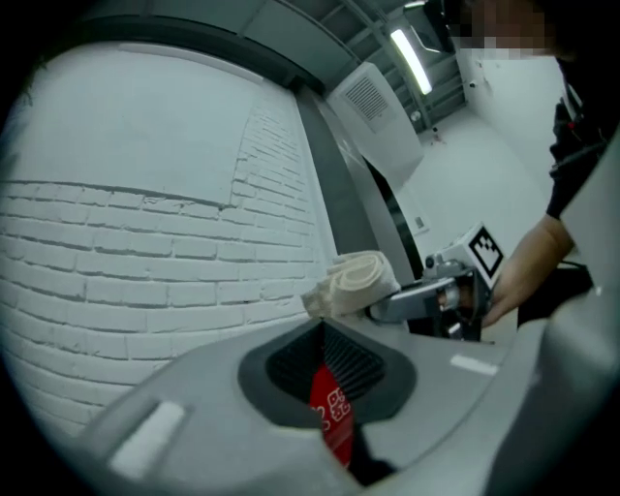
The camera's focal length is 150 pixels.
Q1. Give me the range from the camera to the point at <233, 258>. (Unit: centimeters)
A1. 40.4 cm

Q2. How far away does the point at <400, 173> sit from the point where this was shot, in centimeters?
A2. 252.7 cm

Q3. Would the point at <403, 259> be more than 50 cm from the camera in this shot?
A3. yep

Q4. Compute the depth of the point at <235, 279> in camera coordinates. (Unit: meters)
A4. 0.386 m

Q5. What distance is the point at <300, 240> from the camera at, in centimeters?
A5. 60.5 cm

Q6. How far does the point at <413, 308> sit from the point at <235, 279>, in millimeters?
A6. 419 mm

